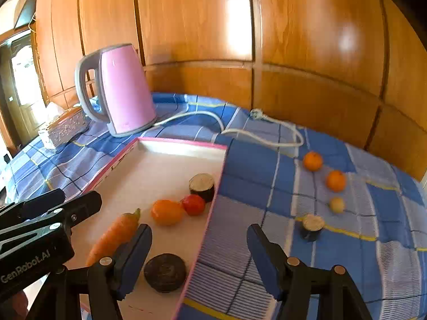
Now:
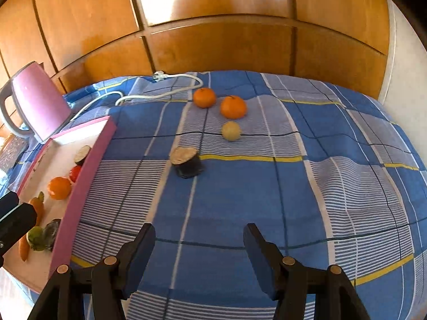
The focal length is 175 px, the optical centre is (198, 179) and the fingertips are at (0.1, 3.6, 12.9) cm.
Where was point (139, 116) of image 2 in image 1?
[250, 157]
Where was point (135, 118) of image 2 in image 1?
[245, 158]
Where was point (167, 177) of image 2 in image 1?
[292, 236]
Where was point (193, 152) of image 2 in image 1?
[322, 223]
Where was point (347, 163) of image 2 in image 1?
[398, 246]
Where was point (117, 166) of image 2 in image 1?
[237, 208]
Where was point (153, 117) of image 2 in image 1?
[266, 165]
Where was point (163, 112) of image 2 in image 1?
[278, 164]
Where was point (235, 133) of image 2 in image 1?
[340, 208]
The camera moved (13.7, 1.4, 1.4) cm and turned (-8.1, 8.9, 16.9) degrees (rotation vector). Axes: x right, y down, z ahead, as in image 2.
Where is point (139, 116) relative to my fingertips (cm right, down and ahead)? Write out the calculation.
Same point in image 1: (250, 157)
Lens distortion: too large to triangulate
Depth by eye ≈ 29.3 cm
Right of the camera ≈ -10.9 cm
Down from the camera ≈ -11.6 cm
Offset = (right, down, depth) − fingertips = (-10.9, -11.6, 29.3) − (0.1, 3.6, 12.9) = (-11.0, -15.2, 16.4) cm
Between the fingers? no
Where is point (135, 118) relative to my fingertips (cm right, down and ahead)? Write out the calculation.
Same point in image 1: (245, 158)
Lens distortion: too large to triangulate
Depth by eye ≈ 29.1 cm
Right of the camera ≈ -11.6 cm
Down from the camera ≈ -11.1 cm
Offset = (right, down, depth) − fingertips = (-11.6, -11.1, 29.1) − (0.1, 3.6, 12.9) = (-11.7, -14.7, 16.2) cm
Between the fingers? no
